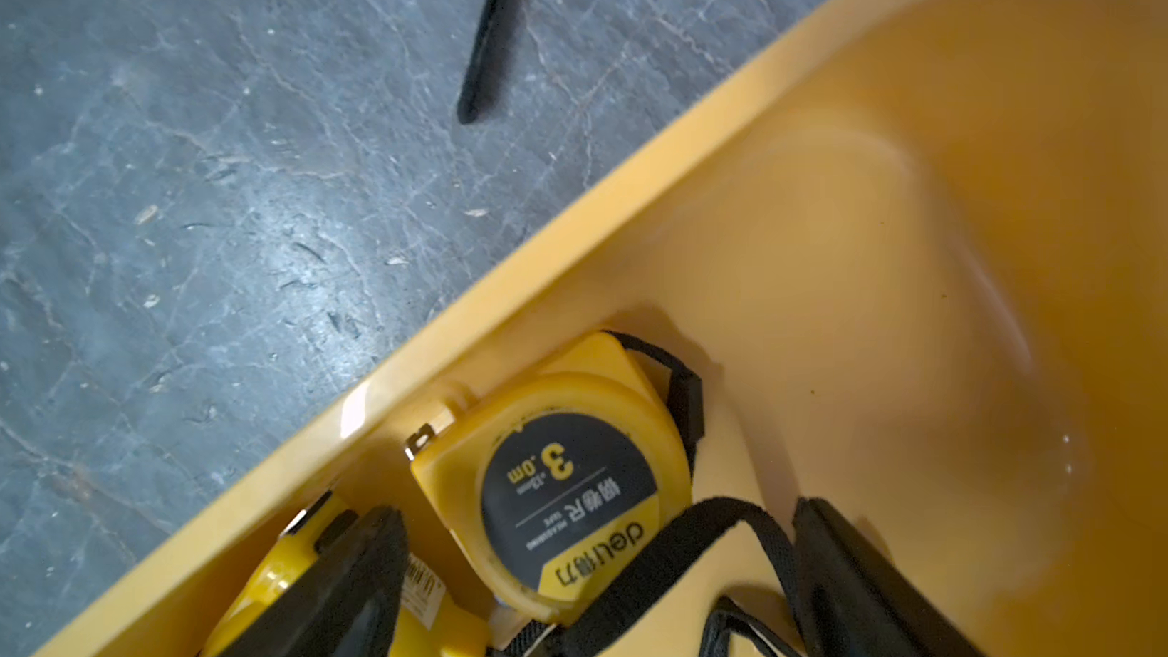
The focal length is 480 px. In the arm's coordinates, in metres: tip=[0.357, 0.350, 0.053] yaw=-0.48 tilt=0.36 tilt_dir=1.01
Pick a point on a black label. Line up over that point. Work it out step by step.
Black label: pixel (565, 486)
Going straight down, the gripper lands at: (596, 519)
Offset right in the image ≈ -0.007 m
Offset up in the image ≈ 0.007 m
Image right, in the arm's axes = (cos(yaw), sin(yaw)) = (cos(-0.48), sin(-0.48)) = (0.887, -0.462)
Image up, in the arm's axes = (-sin(yaw), cos(yaw)) = (0.462, 0.887)
Move = offset right * image right + offset up * image up = -0.007 * (0.887, -0.462) + 0.007 * (0.462, 0.887) = (-0.003, 0.009) m
Target = tip + move = (0.357, 0.350) + (-0.003, 0.009) = (0.354, 0.359) m
Length of the move = sqrt((-0.003)^2 + 0.009^2) = 0.009 m
Lined up already (within 0.02 m)? 0.009 < 0.02, so yes
